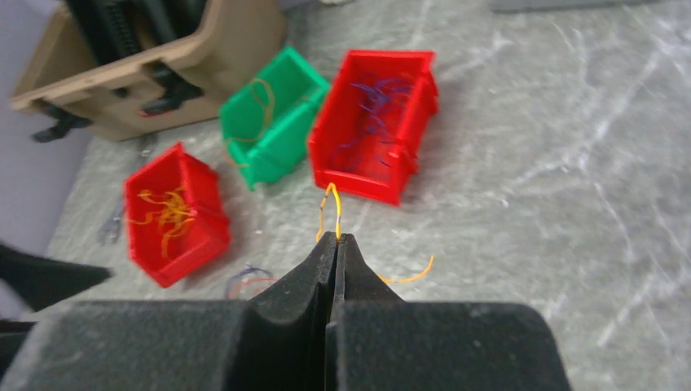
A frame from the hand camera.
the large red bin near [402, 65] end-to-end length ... 18.1 cm
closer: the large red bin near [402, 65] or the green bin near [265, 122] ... the large red bin
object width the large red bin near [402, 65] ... 12.5 cm
